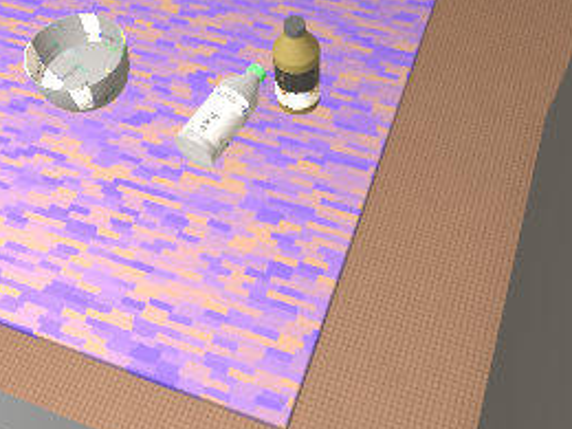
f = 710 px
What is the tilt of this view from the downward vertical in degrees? 29
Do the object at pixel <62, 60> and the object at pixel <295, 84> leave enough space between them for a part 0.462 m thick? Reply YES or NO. NO.
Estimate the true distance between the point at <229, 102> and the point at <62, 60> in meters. 0.322
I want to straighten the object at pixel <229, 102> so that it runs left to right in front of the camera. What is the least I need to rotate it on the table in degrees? 58
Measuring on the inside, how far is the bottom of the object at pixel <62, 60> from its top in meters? 0.058
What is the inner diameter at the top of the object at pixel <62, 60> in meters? 0.152
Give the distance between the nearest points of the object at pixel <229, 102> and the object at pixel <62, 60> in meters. 0.141
